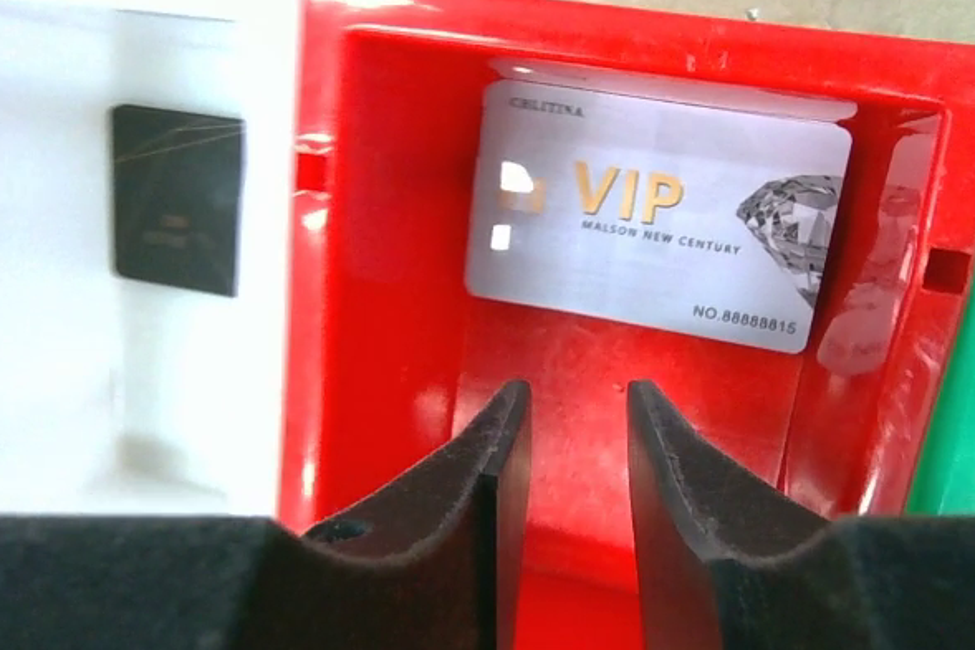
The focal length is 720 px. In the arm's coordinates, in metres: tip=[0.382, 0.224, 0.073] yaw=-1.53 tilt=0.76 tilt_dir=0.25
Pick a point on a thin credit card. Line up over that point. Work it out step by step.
Thin credit card: at (653, 214)
Where the gripper would land: (621, 341)
Error right in the image ≈ 0.011 m
Error up in the image ≈ 0.037 m
Image right, in the arm's axes = (cos(yaw), sin(yaw)) = (cos(-1.53), sin(-1.53)) = (0.041, -0.999)
Image up, in the arm's axes = (-sin(yaw), cos(yaw)) = (0.999, 0.041)
Move = error right × image right + error up × image up = 0.011 × (0.041, -0.999) + 0.037 × (0.999, 0.041) = (0.037, -0.009) m
New position = tip + move = (0.382, 0.224) + (0.037, -0.009) = (0.419, 0.215) m
Distance to move = √(0.037² + (-0.009)²) = 0.038 m
Lined up before moving (within 0.02 m)? 0.038 ≥ 0.02, so no
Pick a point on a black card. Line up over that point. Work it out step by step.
Black card: at (176, 148)
Where the gripper would land: (621, 341)
Error right in the image ≈ -0.141 m
Error up in the image ≈ 0.058 m
Image right, in the arm's axes = (cos(yaw), sin(yaw)) = (cos(-1.53), sin(-1.53)) = (0.041, -0.999)
Image up, in the arm's axes = (-sin(yaw), cos(yaw)) = (0.999, 0.041)
Move = error right × image right + error up × image up = -0.141 × (0.041, -0.999) + 0.058 × (0.999, 0.041) = (0.052, 0.143) m
New position = tip + move = (0.382, 0.224) + (0.052, 0.143) = (0.434, 0.367) m
Distance to move = √(0.052² + 0.143²) = 0.152 m
Lined up before moving (within 0.02 m)? 0.152 ≥ 0.02, so no
